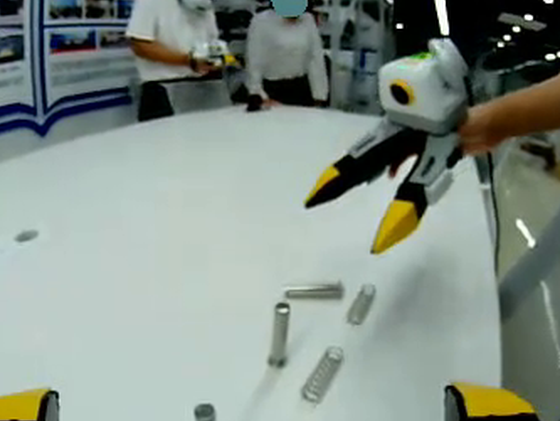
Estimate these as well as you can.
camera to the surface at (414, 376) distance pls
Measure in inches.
It's 10.2 in away.

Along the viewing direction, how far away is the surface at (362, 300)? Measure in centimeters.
About 34.5 cm.

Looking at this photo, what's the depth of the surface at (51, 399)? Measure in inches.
3.2 in or so.

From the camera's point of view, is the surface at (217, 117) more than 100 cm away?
Yes.

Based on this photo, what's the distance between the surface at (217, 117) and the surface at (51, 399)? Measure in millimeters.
They're about 1408 mm apart.

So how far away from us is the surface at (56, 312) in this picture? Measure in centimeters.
The depth is 29.2 cm.

